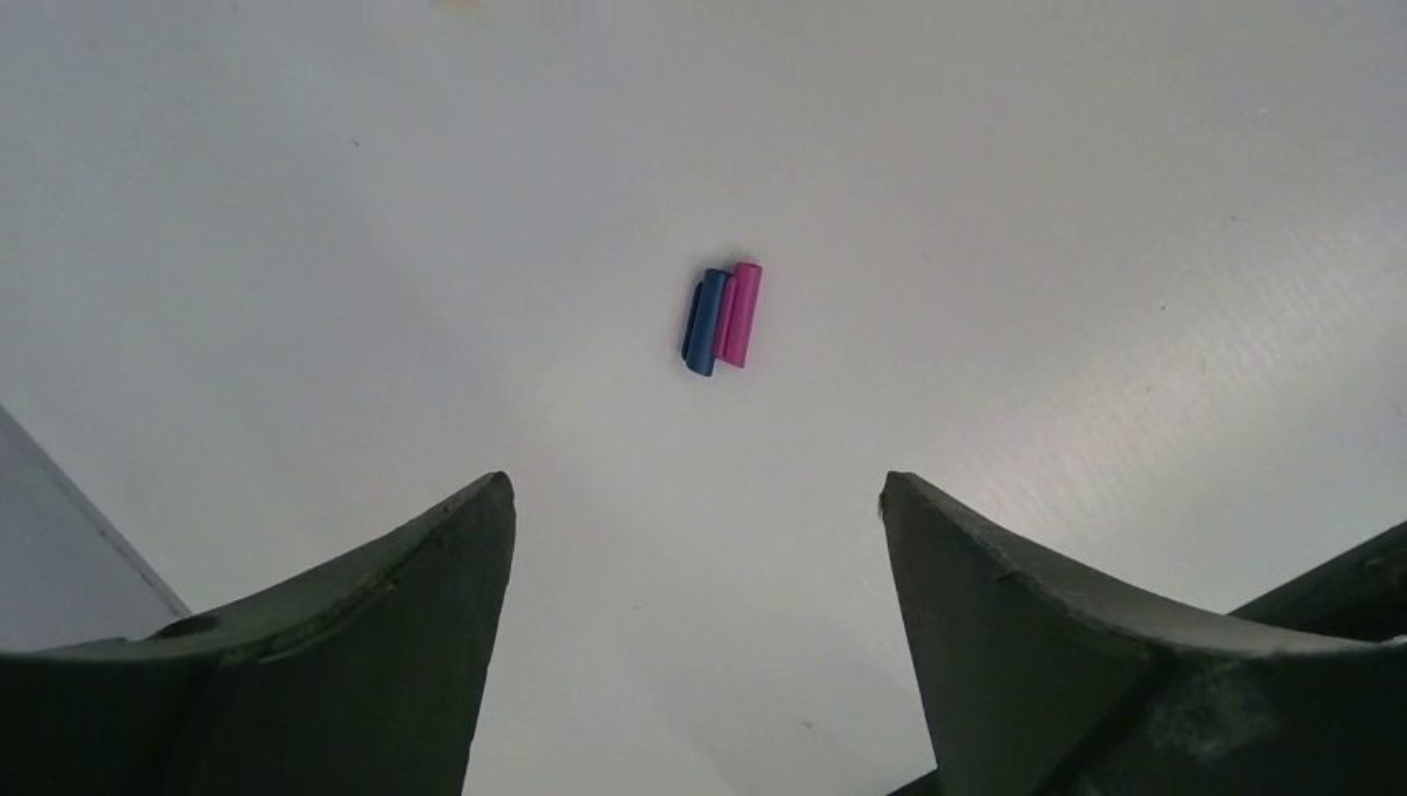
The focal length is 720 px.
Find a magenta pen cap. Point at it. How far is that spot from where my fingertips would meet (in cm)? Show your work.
Where the fingertips would meet: pixel (699, 485), depth ≈ 14.9 cm
Magenta pen cap: pixel (740, 312), depth ≈ 28.0 cm
Ahead = object depth − fingertip depth = 28.0 − 14.9 = 13.1 cm
Right of the fingertips ≈ 1.5 cm
Down from the fingertips ≈ -5.2 cm
Total distance = √(ahead² + right² + down²) = √(13.1² + 1.5² + (-5.2)²) = 14.2 cm
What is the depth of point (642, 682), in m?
0.34
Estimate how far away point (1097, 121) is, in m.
0.25
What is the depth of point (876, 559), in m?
0.30
